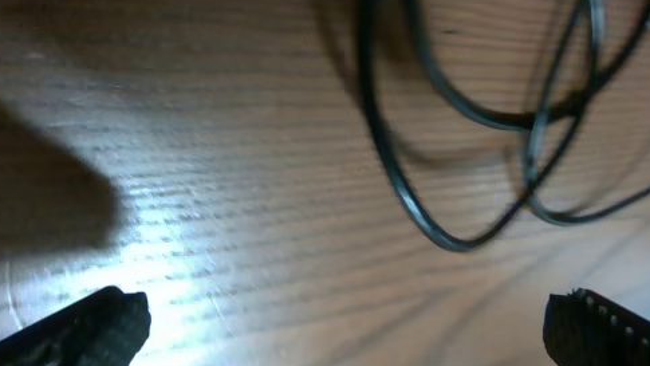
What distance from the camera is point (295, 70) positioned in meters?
0.115

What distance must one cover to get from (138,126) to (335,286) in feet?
0.283

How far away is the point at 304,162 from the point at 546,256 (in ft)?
0.534

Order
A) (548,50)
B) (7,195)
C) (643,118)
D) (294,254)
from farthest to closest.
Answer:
(643,118) > (548,50) > (294,254) > (7,195)

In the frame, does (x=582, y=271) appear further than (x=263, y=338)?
Yes

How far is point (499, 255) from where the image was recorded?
0.660 ft

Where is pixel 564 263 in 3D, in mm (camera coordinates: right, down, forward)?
(135, 45, 239)

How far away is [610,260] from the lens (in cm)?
27.1

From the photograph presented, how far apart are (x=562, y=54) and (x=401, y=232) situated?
96mm

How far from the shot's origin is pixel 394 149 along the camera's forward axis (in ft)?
0.469

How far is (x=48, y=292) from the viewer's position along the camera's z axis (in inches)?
4.24

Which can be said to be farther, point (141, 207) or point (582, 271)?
point (582, 271)

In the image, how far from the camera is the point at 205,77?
104 mm

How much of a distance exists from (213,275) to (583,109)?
16.6 centimetres

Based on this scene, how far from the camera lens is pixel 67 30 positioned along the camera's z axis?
0.287 feet

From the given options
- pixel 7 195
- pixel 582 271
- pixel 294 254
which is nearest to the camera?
pixel 7 195

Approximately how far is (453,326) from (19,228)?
0.176 meters

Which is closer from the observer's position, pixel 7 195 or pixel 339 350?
pixel 7 195

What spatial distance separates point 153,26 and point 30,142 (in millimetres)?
35

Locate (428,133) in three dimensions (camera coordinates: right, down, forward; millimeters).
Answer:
(36, -17, 147)

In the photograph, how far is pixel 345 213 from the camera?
0.144 metres

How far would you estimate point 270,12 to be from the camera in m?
0.105

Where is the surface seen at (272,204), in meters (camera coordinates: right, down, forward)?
(-0.015, 0.006, 0.128)
